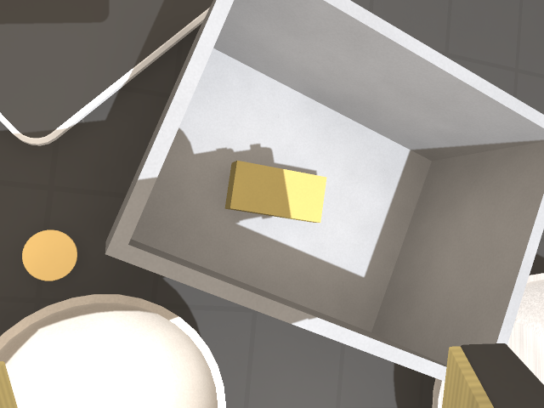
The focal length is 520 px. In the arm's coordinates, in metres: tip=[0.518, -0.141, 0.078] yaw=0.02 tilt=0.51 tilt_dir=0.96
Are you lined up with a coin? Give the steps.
Coin: at (49, 255)
Where the gripper would land: (173, 313)
Error right in the picture ~ -0.044 m
Error up in the picture ~ 0.022 m
Picture right, in the arm's axes = (cos(yaw), sin(yaw)) = (cos(0.02), sin(0.02)) = (1.000, 0.020)
Picture up, in the arm's axes = (-sin(yaw), cos(yaw)) = (-0.020, 1.000)
Move = error right * picture right + error up * picture up = -0.044 * (1.000, 0.020) + 0.022 * (-0.020, 1.000) = (-0.044, 0.021) m
Goal = tip + move = (0.518, -0.141) + (-0.044, 0.021) = (0.474, -0.120) m
Length of the move = sqrt((-0.044)**2 + 0.021**2) = 0.049 m
Lined up (within 0.02 m)? 0.049 >= 0.02, so no
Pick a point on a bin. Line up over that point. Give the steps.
Bin: at (389, 165)
Where the gripper would land: (173, 313)
Error right in the picture ~ 0.110 m
Error up in the picture ~ 0.057 m
Picture right, in the arm's axes = (cos(yaw), sin(yaw)) = (cos(0.02), sin(0.02)) = (1.000, 0.020)
Picture up, in the arm's axes = (-sin(yaw), cos(yaw)) = (-0.020, 1.000)
Move = error right * picture right + error up * picture up = 0.110 * (1.000, 0.020) + 0.057 * (-0.020, 1.000) = (0.109, 0.059) m
Goal = tip + move = (0.518, -0.141) + (0.109, 0.059) = (0.627, -0.082) m
Length of the move = sqrt(0.109**2 + 0.059**2) = 0.124 m
Lined up already (within 0.02 m)? 0.124 >= 0.02, so no
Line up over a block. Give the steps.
Block: at (275, 192)
Where the gripper would land: (173, 313)
Error right in the picture ~ 0.048 m
Error up in the picture ~ 0.044 m
Picture right, in the arm's axes = (cos(yaw), sin(yaw)) = (cos(0.02), sin(0.02)) = (1.000, 0.020)
Picture up, in the arm's axes = (-sin(yaw), cos(yaw)) = (-0.020, 1.000)
Move = error right * picture right + error up * picture up = 0.048 * (1.000, 0.020) + 0.044 * (-0.020, 1.000) = (0.047, 0.045) m
Goal = tip + move = (0.518, -0.141) + (0.047, 0.045) = (0.565, -0.096) m
Length of the move = sqrt(0.047**2 + 0.045**2) = 0.065 m
Lined up already (within 0.02 m)? 0.065 >= 0.02, so no
